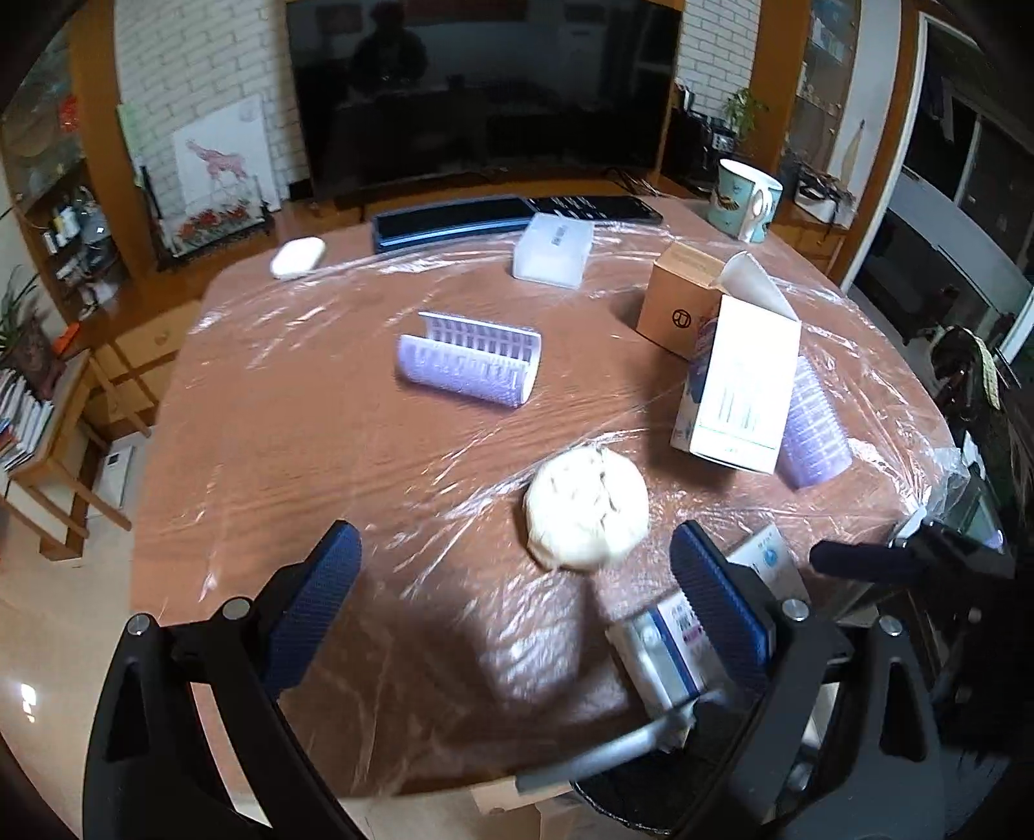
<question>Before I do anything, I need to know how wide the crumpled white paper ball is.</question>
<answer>I'd say 5.3 cm.</answer>
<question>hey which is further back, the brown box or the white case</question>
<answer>the white case</answer>
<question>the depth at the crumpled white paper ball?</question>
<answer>Roughly 15.7 cm.</answer>
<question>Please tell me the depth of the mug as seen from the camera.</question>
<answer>Roughly 34.2 cm.</answer>
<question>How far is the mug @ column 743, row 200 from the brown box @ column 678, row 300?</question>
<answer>roughly 26.5 cm</answer>
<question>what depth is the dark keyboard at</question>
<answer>32.8 cm or so.</answer>
